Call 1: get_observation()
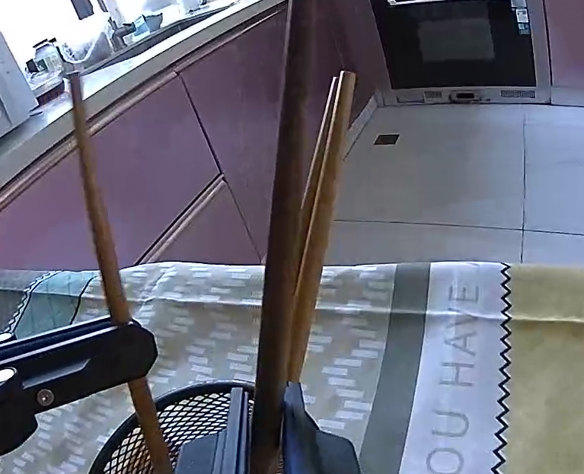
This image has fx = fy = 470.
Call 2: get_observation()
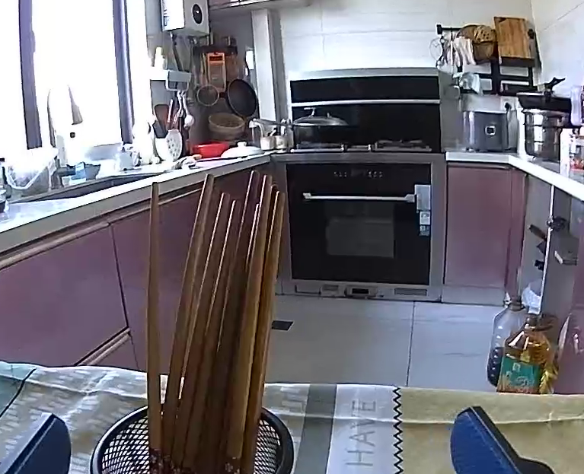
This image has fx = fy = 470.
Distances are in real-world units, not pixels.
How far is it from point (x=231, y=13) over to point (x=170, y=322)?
approximately 214.1 cm
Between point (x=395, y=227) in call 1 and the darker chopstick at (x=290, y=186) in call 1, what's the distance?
approximately 152.1 cm
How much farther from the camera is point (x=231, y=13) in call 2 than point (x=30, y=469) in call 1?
249.6 cm
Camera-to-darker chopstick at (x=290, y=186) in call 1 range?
approximately 11.0 cm
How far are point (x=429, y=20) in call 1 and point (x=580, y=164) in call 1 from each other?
approximately 97.7 cm
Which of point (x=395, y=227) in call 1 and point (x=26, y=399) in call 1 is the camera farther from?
point (x=395, y=227) in call 1
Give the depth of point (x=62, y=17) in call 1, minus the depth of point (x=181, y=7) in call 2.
-85.0 cm
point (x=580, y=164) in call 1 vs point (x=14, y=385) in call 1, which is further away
point (x=580, y=164) in call 1
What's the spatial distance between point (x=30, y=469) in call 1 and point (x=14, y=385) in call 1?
approximately 22.8 cm
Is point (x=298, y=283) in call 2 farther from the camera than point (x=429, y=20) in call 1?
yes
